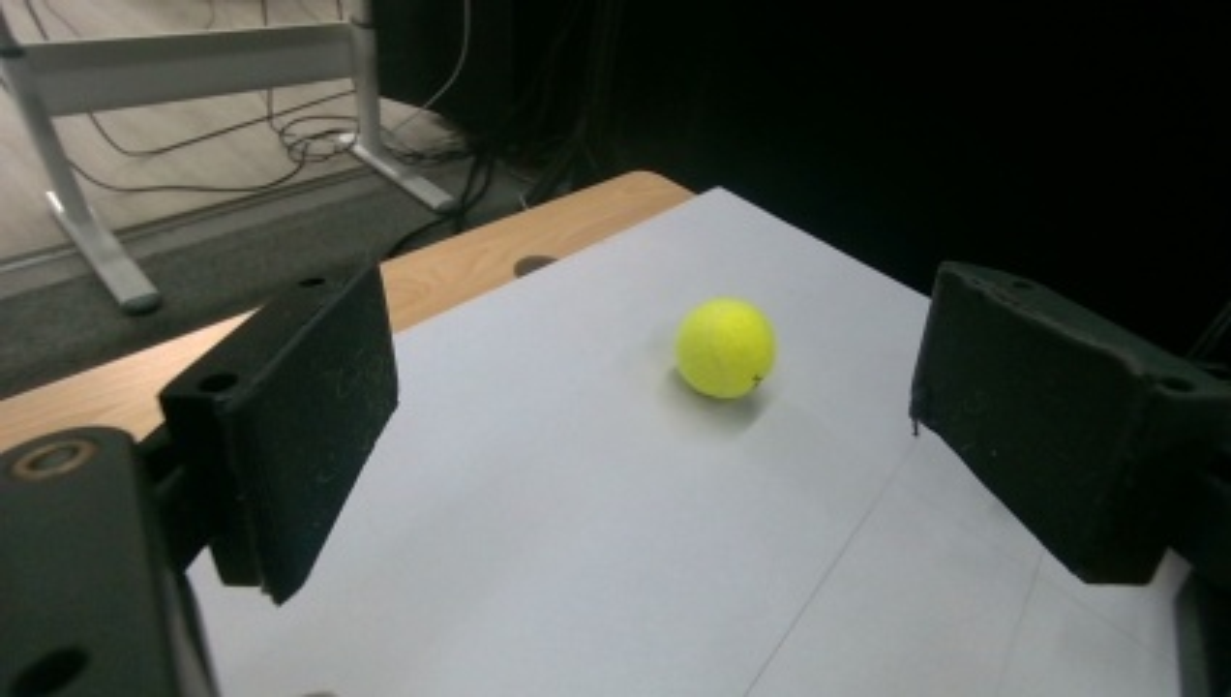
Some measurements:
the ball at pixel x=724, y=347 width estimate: 6.5 centimeters
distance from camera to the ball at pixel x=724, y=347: 39.3 centimeters
